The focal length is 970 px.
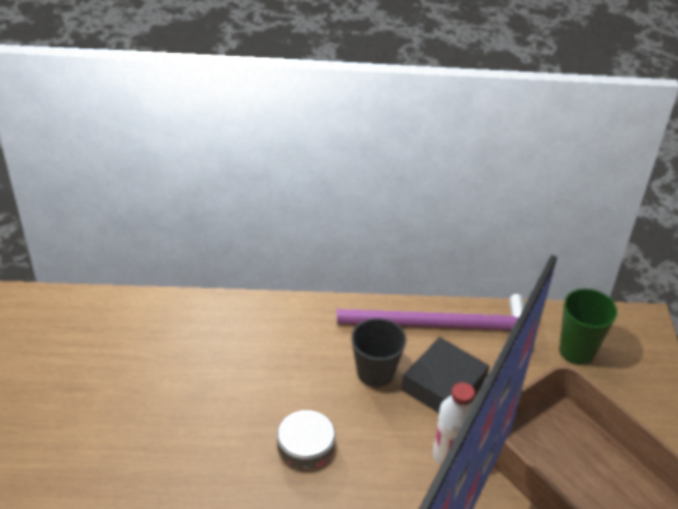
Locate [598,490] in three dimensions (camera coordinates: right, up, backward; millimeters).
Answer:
(378, -343, -1389)

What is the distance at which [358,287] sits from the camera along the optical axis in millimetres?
2046

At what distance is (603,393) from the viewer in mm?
1439

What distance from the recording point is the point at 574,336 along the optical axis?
1.517 m

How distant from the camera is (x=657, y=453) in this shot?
1.390 m

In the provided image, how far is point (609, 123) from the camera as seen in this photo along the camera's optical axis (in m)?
1.748

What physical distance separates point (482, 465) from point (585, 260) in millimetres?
956

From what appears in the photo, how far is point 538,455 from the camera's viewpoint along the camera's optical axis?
143.1 cm

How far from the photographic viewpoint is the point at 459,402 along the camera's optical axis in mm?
1325

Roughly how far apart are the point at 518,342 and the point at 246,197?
0.957 m

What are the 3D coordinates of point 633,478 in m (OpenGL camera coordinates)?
(0.435, -0.330, -1.407)

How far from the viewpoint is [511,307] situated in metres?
1.636

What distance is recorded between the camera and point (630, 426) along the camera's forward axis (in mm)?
1415

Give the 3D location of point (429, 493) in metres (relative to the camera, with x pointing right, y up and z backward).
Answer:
(0.080, -0.211, -0.852)

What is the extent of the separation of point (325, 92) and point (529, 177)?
0.427m
